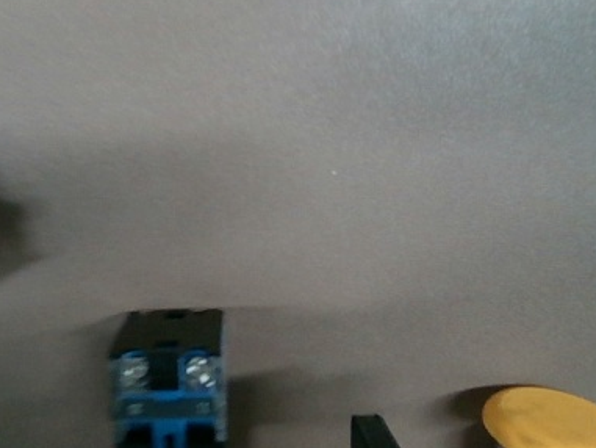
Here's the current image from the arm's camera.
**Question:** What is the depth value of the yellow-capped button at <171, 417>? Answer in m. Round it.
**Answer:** 0.15 m

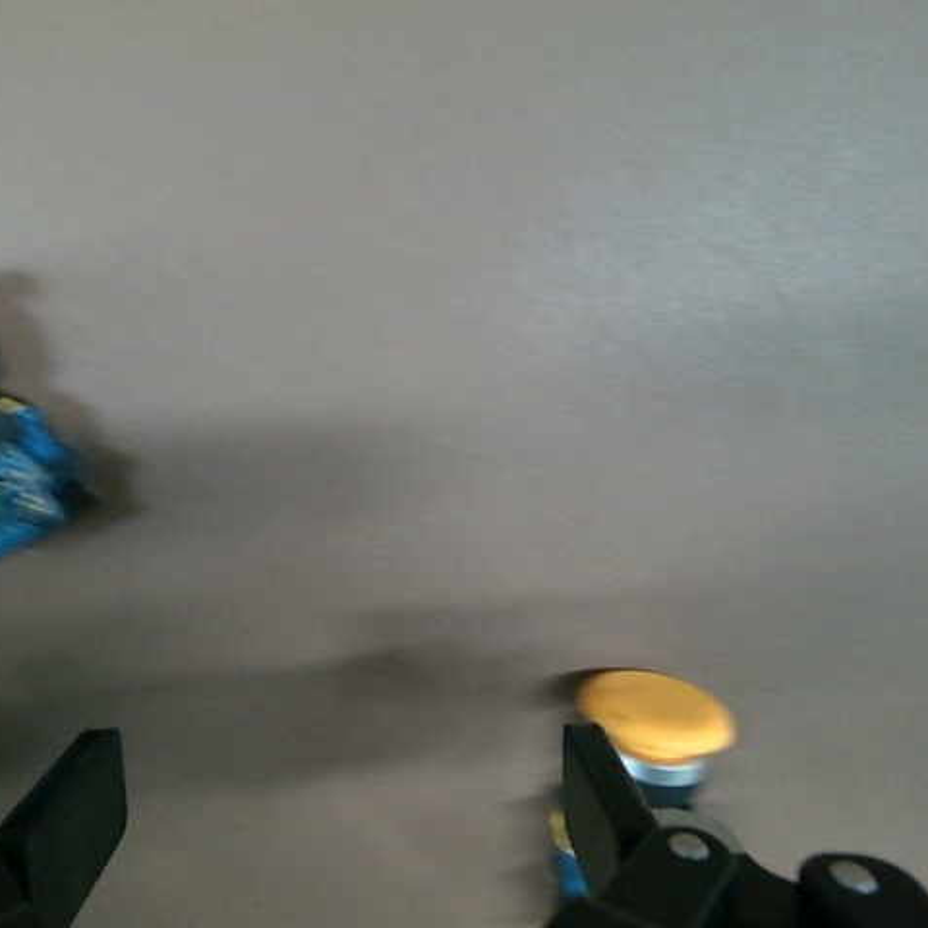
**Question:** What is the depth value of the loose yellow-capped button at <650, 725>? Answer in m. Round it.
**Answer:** 0.19 m

